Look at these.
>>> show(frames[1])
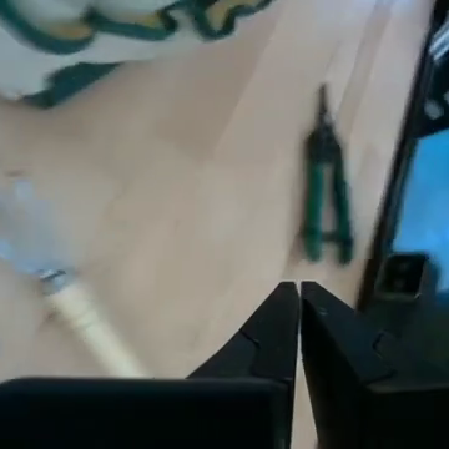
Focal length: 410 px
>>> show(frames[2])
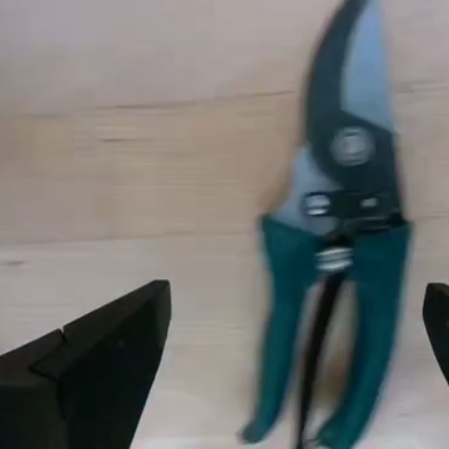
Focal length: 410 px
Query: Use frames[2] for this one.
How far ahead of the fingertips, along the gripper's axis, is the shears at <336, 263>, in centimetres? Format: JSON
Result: {"estimate_cm": 3.0}
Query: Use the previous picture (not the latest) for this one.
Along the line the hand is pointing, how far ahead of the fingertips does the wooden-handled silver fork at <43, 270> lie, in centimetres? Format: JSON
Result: {"estimate_cm": 10.0}
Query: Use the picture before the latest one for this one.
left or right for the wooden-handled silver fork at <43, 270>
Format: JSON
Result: {"estimate": "left"}
